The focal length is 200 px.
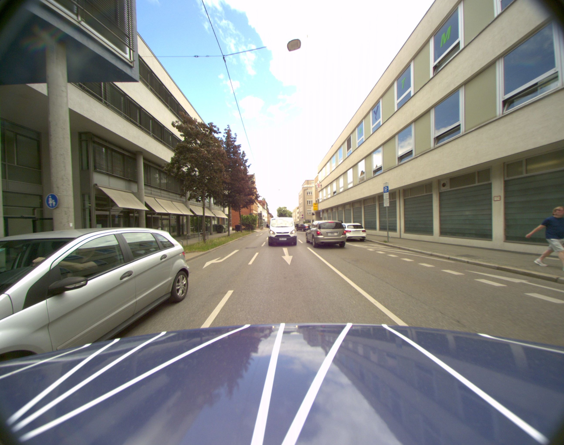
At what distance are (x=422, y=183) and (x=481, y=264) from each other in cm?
702

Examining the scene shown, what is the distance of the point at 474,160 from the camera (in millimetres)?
8796

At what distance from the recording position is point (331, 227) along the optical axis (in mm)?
11025

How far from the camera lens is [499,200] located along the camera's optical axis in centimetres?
864

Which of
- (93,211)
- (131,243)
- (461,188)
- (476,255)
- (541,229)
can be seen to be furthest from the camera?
(93,211)

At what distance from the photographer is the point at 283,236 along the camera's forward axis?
13.0 metres

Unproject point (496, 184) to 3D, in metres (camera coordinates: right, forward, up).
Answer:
(9.41, 8.75, 1.78)

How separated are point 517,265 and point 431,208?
269 inches

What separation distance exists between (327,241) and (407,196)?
8.70m

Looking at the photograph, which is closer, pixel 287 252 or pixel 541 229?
pixel 541 229

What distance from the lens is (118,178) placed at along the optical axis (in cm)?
1299

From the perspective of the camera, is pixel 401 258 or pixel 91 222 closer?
pixel 401 258

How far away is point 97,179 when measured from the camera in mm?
11581

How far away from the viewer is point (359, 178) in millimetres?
21782

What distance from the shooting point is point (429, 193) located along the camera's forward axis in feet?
41.6

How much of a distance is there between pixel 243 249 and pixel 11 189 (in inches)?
465

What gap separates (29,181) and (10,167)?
1.34 metres

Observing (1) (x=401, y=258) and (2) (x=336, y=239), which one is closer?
(1) (x=401, y=258)

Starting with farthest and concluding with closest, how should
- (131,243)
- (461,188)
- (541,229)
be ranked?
(461,188)
(541,229)
(131,243)

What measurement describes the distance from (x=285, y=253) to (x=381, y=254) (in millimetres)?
4935

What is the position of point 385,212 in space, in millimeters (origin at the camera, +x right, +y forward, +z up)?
(9276, 17915, 1139)

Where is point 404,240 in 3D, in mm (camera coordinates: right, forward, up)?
(8864, 14424, -1183)

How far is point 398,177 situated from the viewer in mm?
14283
